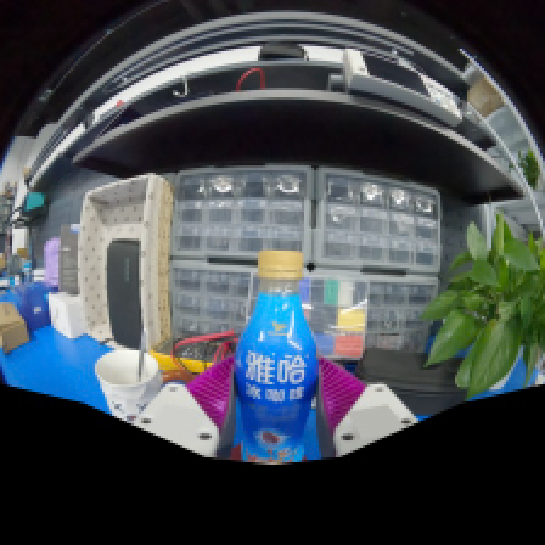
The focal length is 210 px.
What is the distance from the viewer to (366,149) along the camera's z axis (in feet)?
1.128

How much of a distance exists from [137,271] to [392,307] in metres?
0.476

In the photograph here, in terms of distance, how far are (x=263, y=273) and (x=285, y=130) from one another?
326 mm

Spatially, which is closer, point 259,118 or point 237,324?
point 259,118

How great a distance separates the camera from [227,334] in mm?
364

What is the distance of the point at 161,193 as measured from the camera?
1.082 ft

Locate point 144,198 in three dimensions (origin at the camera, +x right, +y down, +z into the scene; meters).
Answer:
(-0.279, -0.158, 0.378)

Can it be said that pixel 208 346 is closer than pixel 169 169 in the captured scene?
Yes

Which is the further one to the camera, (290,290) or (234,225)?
(234,225)

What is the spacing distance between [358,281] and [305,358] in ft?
0.828

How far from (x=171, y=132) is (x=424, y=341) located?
680 mm

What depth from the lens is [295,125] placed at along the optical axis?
29.8cm

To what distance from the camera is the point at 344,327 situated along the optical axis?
31.7cm

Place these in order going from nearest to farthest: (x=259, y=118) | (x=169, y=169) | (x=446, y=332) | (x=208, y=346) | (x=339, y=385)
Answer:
(x=339, y=385) → (x=446, y=332) → (x=259, y=118) → (x=208, y=346) → (x=169, y=169)

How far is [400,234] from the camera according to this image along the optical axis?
349 mm

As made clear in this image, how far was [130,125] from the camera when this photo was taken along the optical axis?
0.823ft

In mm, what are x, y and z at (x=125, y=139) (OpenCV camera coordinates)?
(-306, -271, 285)

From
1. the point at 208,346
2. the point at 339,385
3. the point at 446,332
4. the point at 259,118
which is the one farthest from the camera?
the point at 208,346

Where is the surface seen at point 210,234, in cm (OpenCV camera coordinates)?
(-12.1, -7.0, 39.0)

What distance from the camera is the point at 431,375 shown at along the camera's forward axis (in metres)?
0.202

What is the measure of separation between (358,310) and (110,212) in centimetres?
58.9

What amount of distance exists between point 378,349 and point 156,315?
397 mm

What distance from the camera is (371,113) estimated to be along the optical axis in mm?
220
